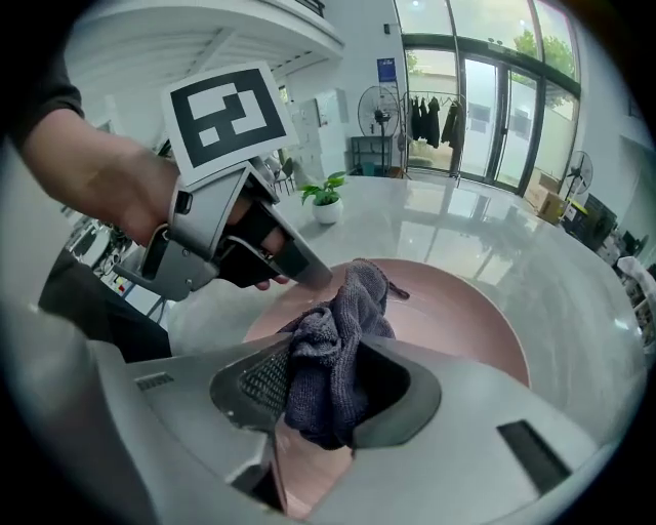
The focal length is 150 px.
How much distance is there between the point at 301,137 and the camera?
2.62 m

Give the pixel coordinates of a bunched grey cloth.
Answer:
[354,298]

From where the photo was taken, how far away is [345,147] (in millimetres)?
2422

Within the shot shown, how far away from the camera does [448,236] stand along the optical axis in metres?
0.23

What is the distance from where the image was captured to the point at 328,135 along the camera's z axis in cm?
237.9

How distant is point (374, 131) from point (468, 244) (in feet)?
10.15

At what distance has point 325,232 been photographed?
289 millimetres

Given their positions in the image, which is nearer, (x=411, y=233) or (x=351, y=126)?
(x=411, y=233)

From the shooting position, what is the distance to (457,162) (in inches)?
83.43

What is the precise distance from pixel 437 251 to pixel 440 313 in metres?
0.12

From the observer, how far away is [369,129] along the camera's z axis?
226.9cm

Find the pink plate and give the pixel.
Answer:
[472, 334]

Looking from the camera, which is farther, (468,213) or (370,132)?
(370,132)

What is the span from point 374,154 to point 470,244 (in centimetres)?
301.3

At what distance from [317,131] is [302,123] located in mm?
355

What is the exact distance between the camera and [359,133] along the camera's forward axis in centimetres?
241.9

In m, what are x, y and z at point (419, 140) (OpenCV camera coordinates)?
(1.482, -1.904, 1.914)

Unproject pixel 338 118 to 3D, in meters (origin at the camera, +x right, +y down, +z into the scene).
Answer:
(0.197, -2.440, 2.135)

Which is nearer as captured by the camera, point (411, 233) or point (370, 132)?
point (411, 233)
